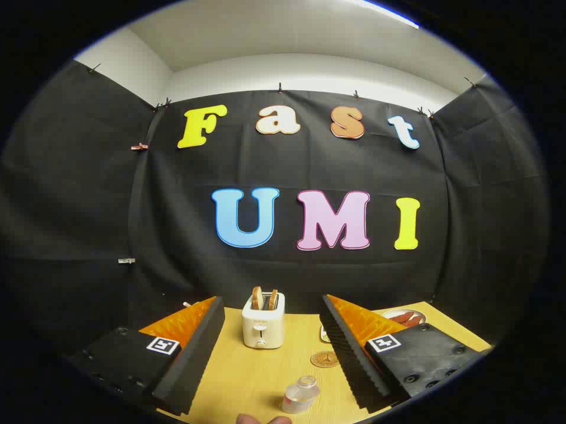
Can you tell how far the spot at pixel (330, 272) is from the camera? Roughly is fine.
32 inches.

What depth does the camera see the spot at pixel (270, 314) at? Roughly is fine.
18 inches.

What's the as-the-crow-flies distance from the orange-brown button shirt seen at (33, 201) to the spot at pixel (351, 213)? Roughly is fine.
No orange-brown button shirt in view.

